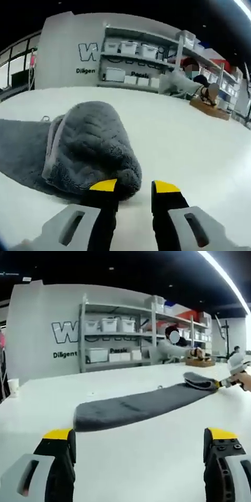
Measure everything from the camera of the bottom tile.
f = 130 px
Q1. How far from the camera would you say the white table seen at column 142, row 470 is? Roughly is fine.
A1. 0.16 m.

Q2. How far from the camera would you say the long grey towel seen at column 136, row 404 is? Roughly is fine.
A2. 0.40 m.

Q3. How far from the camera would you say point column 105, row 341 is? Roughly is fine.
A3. 2.82 m.

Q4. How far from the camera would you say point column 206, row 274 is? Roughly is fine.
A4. 1.79 m.

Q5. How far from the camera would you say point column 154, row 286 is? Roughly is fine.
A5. 2.71 m.

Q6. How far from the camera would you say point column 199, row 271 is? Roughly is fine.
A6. 1.78 m.

